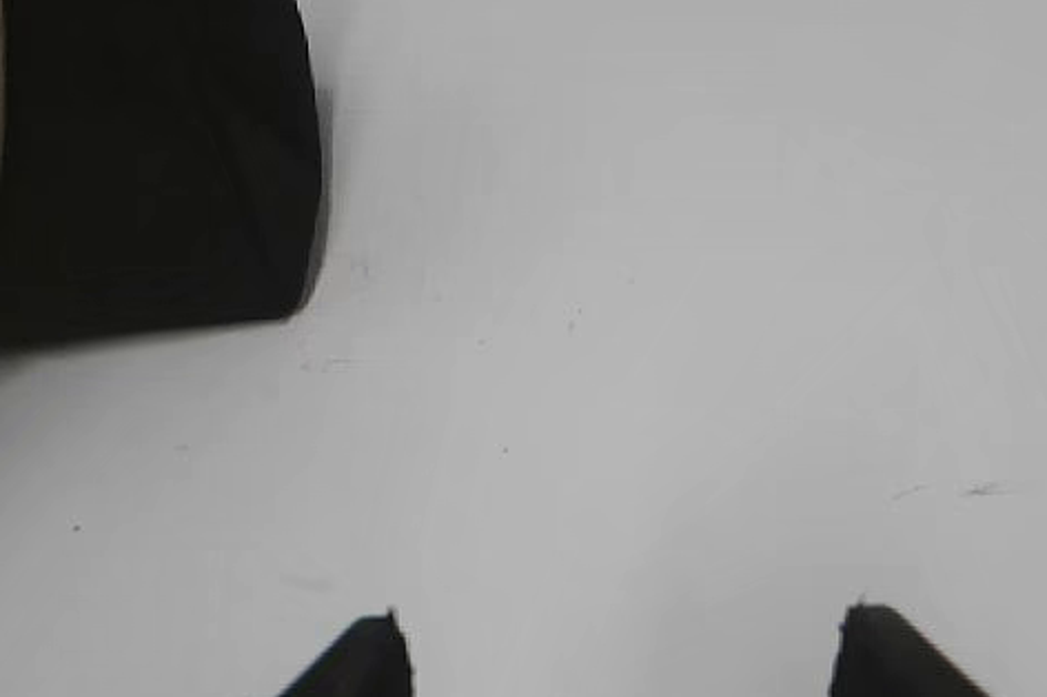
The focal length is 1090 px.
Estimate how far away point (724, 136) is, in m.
0.50
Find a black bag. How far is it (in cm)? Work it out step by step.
Position in the image: (149, 163)
Edges: (1, 169), (322, 169)
Size in the image = 322 − 1 = 321 px
True size ≈ 11.9 cm
Distance from the camera = focal length × true size / size in the image = 1090 × 11.9 / 321 = 40.4 cm
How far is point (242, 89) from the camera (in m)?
0.40
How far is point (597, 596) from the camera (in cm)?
36.1
